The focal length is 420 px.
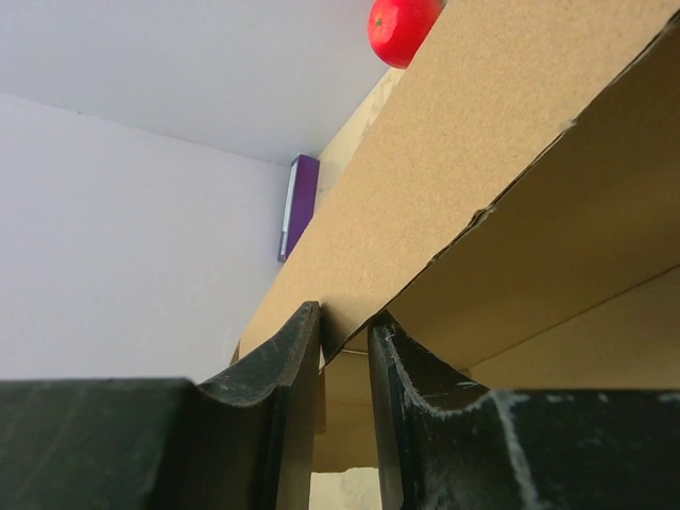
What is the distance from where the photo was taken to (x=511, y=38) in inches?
3.68

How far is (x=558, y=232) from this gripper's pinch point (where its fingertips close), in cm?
8.6

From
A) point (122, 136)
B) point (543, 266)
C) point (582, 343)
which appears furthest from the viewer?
point (122, 136)

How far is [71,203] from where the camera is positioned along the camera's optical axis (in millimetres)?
627

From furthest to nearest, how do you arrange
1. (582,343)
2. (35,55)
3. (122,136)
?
1. (122,136)
2. (35,55)
3. (582,343)

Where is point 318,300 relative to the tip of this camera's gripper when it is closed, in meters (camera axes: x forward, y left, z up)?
(0.007, 0.010, 0.003)

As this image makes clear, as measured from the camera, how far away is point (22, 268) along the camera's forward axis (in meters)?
0.58

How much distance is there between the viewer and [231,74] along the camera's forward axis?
568mm

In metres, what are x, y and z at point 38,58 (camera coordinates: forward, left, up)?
(0.550, 0.412, 0.270)

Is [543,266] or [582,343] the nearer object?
[543,266]

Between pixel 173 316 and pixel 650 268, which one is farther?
pixel 173 316

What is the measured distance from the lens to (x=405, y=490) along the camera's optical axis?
73 millimetres

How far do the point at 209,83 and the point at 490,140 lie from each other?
0.58 m

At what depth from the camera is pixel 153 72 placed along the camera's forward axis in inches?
22.36

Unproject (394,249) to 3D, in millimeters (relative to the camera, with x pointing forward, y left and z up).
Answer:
(121, -13, 4)

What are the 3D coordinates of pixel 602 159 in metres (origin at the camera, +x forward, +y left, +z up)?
(0.124, -0.076, 0.031)

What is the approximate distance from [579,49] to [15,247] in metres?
0.72

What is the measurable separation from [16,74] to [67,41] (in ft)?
0.42

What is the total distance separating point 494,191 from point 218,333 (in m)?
0.65

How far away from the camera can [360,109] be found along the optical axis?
0.61 meters

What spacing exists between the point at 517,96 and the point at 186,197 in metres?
0.69

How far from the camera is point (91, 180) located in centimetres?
64.7

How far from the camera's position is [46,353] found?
574mm

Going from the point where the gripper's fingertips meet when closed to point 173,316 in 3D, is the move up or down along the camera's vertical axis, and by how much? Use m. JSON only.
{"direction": "down", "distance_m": 0.068}

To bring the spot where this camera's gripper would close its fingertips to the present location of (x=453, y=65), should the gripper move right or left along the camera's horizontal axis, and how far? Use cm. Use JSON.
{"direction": "right", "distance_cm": 2.9}

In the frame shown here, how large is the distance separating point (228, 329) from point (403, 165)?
2.026 feet

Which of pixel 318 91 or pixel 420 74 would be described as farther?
pixel 318 91
